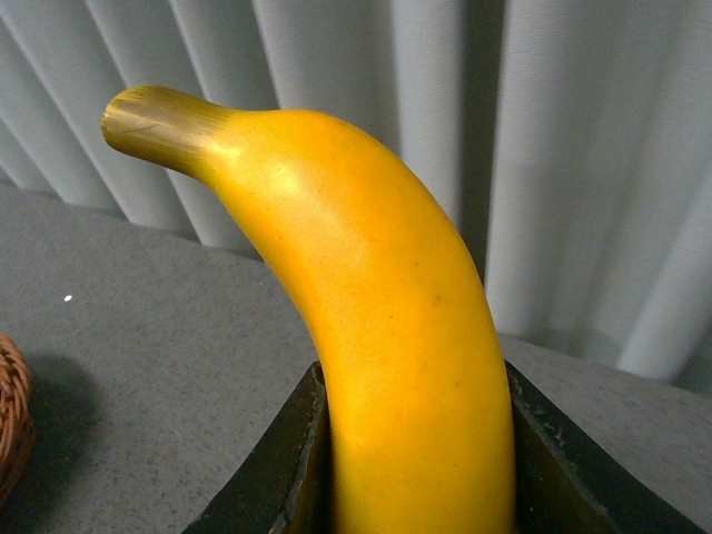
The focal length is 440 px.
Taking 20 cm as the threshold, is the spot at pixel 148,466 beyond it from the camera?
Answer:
Yes
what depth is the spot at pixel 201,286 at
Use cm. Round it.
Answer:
It's about 49 cm away.
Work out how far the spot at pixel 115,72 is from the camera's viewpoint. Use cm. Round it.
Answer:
It's about 45 cm away.
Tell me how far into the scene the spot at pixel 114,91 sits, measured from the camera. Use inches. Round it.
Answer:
That's 18 in.
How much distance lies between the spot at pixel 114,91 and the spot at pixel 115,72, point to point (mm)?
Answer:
About 22 mm, straight-line.
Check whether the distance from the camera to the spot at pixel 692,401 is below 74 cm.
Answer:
Yes
